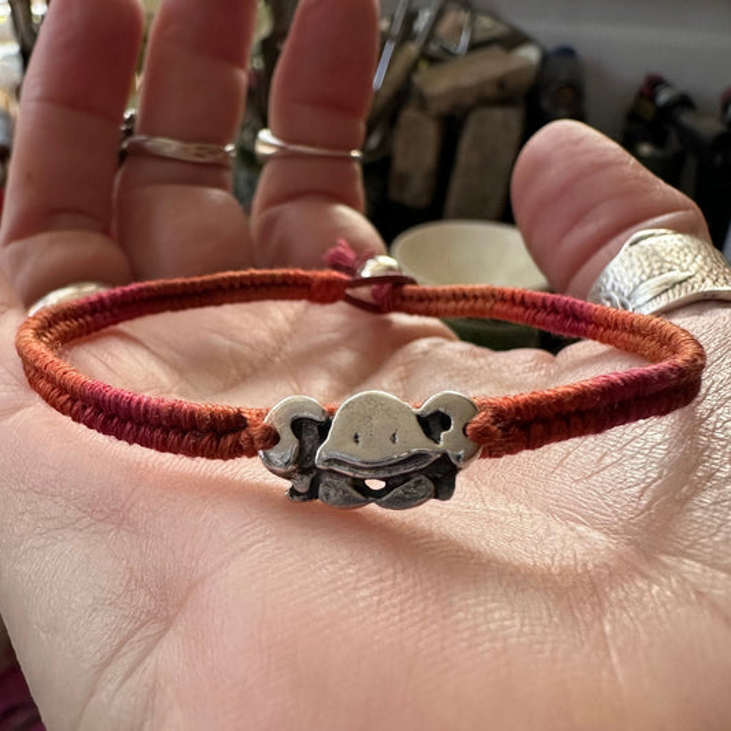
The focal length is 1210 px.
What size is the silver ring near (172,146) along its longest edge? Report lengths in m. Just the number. 0.016
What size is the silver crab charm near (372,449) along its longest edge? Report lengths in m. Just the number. 0.021
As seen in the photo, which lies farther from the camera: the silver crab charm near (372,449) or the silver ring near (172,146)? silver ring
